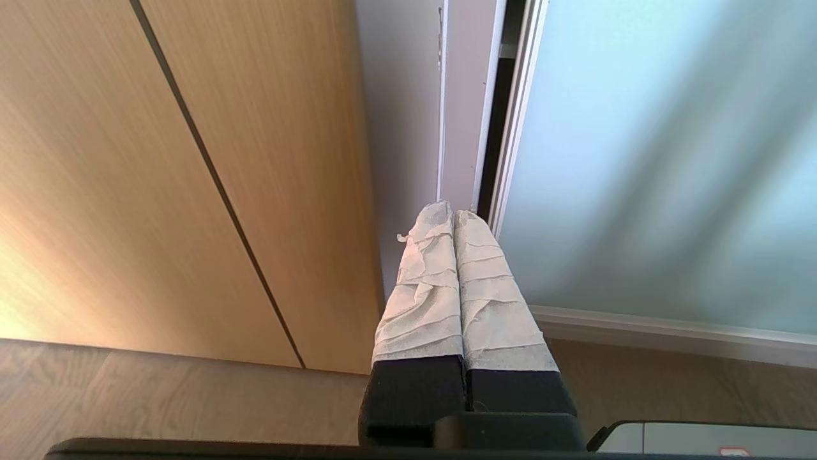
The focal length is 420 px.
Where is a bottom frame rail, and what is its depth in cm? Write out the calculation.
Position in the image: (669, 329)
Endpoints: (672, 352), (675, 321)
Size in pixels = √((675 − 672)² + (352 − 321)²) = 31 px
True size ≈ 6.0 cm
Distance = focal length × true size ÷ size in pixels = 420 × 6.0 ÷ 31 = 81.3 cm
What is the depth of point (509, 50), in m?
0.448
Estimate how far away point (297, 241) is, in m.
0.496
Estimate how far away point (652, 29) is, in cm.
41.6
